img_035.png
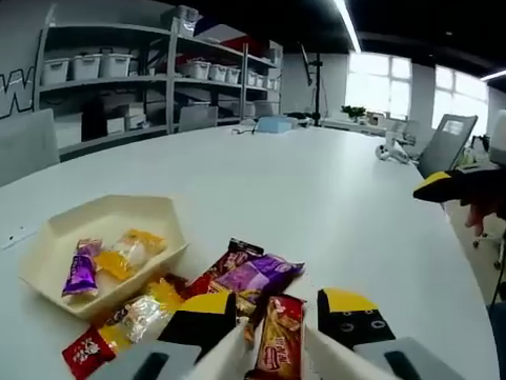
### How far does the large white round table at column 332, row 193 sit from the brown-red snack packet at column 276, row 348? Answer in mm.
roughly 318mm

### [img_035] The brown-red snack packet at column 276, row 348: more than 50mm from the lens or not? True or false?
true

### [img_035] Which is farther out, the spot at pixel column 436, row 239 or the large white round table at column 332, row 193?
the large white round table at column 332, row 193

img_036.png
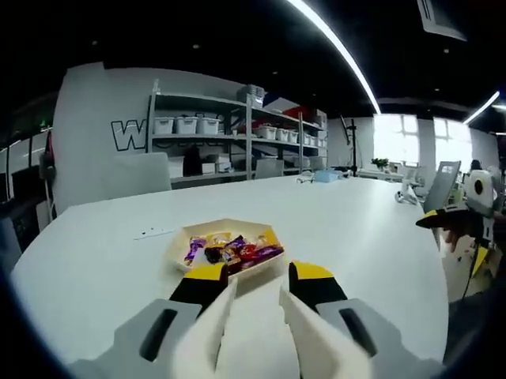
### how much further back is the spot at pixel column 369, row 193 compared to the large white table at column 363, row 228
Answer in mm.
roughly 435mm

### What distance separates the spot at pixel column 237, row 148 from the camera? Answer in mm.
roughly 3068mm

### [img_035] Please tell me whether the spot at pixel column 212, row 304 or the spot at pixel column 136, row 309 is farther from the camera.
the spot at pixel column 136, row 309

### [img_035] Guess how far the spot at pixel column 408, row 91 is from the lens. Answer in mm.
roughly 4005mm

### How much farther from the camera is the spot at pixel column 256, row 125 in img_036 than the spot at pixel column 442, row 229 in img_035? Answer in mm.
3082mm

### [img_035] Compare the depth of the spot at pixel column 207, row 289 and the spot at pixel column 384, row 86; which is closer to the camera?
the spot at pixel column 207, row 289

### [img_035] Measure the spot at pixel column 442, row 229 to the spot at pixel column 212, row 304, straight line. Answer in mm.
roughly 346mm

